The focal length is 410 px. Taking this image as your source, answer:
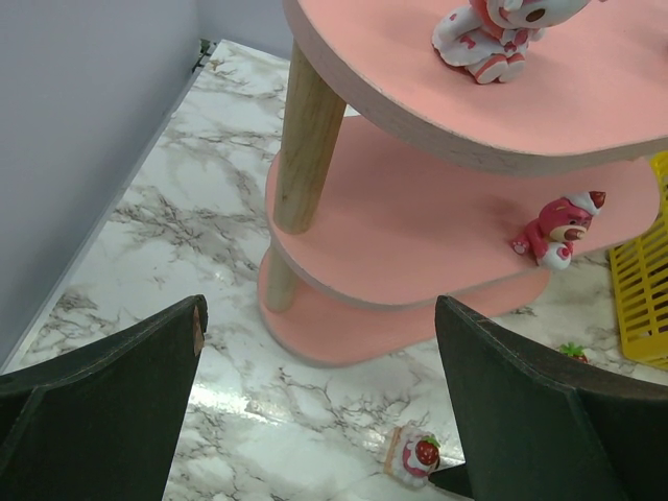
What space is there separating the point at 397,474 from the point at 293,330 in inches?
7.14

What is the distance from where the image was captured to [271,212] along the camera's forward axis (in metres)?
0.300

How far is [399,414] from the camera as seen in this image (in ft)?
1.457

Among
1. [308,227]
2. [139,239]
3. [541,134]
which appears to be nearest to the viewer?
[541,134]

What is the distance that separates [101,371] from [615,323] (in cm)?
64.5

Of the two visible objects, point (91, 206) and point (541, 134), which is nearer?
point (541, 134)

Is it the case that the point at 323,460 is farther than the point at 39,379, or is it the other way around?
the point at 323,460

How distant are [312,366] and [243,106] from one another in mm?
392

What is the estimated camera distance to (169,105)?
0.620 metres

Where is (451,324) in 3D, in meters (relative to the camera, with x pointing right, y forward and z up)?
(0.036, 0.130, -0.022)

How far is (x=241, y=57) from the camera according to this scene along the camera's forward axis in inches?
25.68

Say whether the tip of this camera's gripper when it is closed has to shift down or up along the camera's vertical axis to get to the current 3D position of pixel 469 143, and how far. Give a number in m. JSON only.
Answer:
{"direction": "up", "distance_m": 0.058}

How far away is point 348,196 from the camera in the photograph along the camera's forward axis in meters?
0.322

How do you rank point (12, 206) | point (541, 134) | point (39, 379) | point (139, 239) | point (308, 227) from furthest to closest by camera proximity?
point (139, 239) > point (12, 206) > point (308, 227) > point (541, 134) > point (39, 379)

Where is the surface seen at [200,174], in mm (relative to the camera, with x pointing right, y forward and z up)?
(-178, 533, 105)

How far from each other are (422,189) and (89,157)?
1.258ft

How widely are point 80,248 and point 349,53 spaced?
45.1cm

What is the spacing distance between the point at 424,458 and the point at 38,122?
47.6cm

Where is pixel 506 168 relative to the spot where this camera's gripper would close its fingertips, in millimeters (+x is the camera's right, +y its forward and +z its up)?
(71, 5, 52)

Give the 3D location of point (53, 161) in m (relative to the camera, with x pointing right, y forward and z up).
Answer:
(-0.289, 0.413, 0.096)

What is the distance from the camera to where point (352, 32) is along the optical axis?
0.486ft

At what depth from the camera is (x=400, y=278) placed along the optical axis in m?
0.297

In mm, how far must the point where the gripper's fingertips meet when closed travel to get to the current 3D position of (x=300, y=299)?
306

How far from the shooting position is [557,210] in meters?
0.293

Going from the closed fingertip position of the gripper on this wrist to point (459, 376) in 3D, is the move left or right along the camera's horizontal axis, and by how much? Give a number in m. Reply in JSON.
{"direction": "right", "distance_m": 0.043}

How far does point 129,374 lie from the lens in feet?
0.317

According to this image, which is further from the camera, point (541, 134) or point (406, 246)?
point (406, 246)
